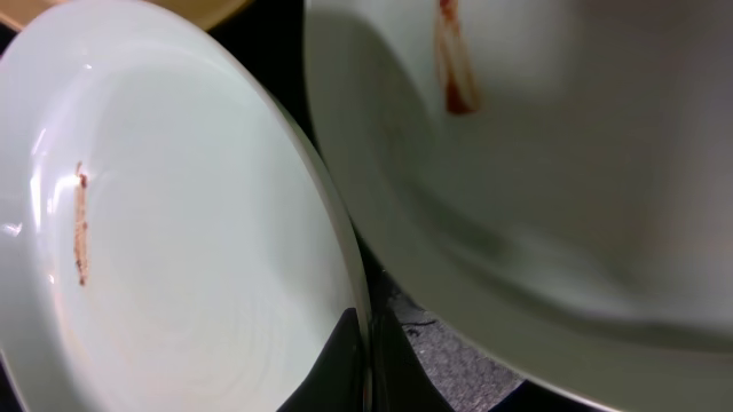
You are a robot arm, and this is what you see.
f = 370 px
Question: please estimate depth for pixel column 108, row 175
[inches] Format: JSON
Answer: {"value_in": 5.1}

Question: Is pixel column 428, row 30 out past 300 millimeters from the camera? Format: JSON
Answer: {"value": false}

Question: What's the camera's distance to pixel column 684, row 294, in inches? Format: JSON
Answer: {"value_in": 4.0}

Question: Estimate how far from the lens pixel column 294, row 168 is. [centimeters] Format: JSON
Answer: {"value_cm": 10.2}

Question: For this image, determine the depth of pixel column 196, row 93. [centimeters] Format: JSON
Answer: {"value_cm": 10.9}

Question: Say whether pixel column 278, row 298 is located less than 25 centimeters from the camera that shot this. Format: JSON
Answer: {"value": true}

